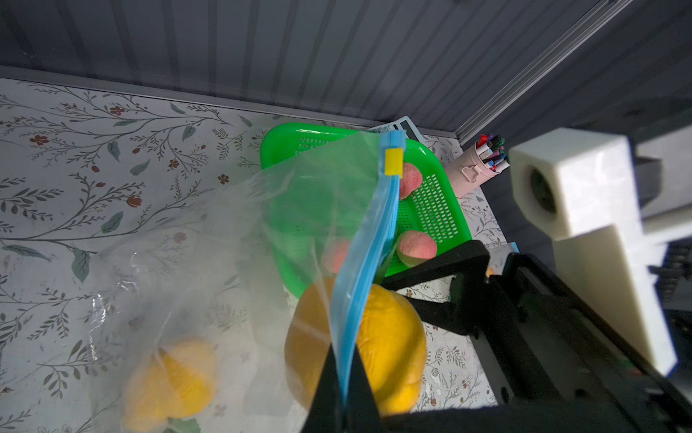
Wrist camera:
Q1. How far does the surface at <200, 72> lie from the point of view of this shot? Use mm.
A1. I'd say 408 mm.

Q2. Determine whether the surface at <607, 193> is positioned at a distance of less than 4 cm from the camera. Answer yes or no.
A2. No.

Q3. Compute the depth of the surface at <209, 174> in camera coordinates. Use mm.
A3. 387 mm, roughly.

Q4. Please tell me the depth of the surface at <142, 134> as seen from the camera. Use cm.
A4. I'd estimate 36.6 cm.

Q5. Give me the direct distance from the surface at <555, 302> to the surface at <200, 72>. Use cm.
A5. They're about 52.3 cm apart.

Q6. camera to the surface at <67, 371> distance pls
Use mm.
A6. I'd say 245 mm.

